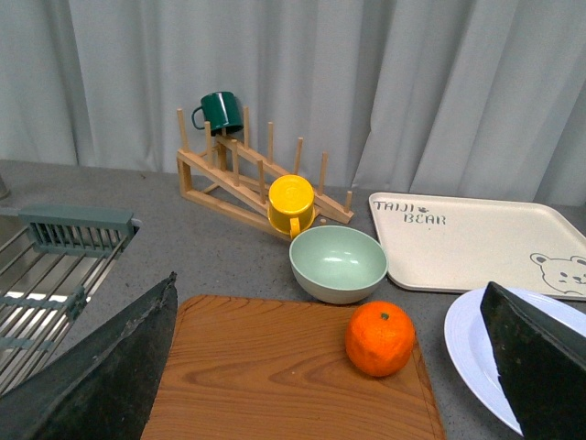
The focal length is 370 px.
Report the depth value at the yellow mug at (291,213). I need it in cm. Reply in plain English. Along the camera's viewing axis, the yellow mug at (291,213) is 52.9 cm out.
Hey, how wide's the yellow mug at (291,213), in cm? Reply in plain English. For the yellow mug at (291,213), the width is 6.4 cm.
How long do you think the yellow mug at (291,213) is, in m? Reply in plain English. At its longest, the yellow mug at (291,213) measures roughly 0.095 m.
